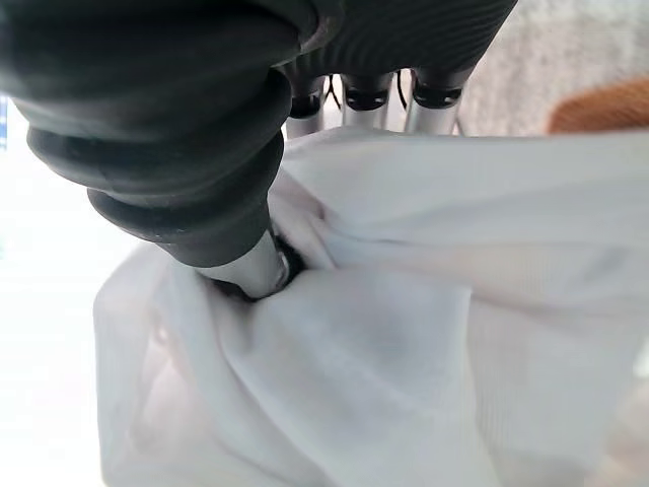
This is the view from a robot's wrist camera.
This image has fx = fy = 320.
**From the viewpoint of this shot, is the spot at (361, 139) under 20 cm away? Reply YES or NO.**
YES

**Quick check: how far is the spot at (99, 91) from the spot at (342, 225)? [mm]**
64 mm

